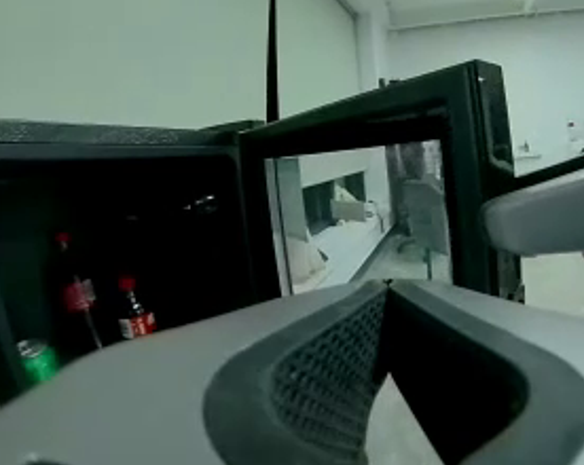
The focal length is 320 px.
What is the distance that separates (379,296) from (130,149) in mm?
343

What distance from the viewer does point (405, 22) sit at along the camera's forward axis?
3.505 meters

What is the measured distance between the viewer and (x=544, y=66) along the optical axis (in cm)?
296.4

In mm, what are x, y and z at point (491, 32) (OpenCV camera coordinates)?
(2650, -2629, 3140)

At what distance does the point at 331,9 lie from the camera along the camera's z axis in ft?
8.371

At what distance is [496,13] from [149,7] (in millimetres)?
4322

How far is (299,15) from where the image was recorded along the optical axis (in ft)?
6.657

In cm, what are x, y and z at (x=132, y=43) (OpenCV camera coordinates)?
(-61.6, -62.2, 101.4)

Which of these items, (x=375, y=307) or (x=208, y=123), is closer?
(x=375, y=307)

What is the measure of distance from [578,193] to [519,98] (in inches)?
179.19

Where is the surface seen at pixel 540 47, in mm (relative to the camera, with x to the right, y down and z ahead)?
(3307, -2356, 2910)

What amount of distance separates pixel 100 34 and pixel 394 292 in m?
1.225

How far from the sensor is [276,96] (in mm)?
1858

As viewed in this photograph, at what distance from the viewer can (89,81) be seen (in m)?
0.918

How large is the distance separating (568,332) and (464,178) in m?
0.116

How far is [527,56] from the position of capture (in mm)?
3021

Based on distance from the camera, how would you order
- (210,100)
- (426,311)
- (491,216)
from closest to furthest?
(426,311) → (491,216) → (210,100)

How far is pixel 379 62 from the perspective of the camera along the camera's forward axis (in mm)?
3353

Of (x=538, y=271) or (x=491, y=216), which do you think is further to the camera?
(x=538, y=271)

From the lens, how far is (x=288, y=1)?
188.1cm

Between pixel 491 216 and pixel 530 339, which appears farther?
pixel 491 216

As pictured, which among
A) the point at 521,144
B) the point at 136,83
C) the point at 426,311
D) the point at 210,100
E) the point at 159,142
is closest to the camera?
the point at 426,311

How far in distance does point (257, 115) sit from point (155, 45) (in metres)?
0.761
